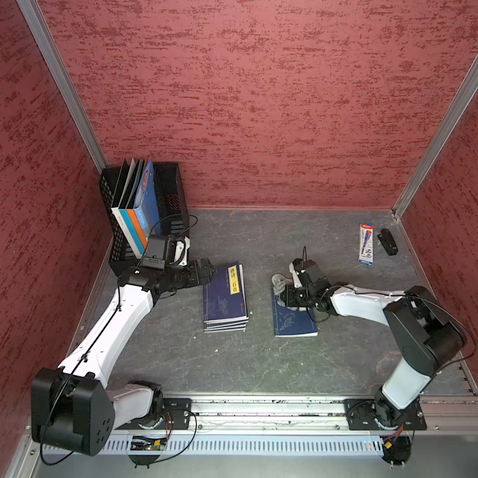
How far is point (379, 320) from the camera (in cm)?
57.0
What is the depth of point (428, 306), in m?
0.508
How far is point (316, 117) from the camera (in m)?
0.938
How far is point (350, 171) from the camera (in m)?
1.109
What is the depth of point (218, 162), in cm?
108.2
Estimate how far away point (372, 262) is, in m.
1.053
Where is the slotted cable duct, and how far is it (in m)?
(281, 445), 0.718 m
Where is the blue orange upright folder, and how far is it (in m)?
(147, 205), 0.836 m
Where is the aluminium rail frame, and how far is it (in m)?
(473, 414), 0.775 m
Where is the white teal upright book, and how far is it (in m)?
(120, 209), 0.803 m
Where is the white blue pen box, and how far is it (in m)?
(365, 229), 1.156 m
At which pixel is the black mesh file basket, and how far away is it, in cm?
(175, 209), 115.8 cm
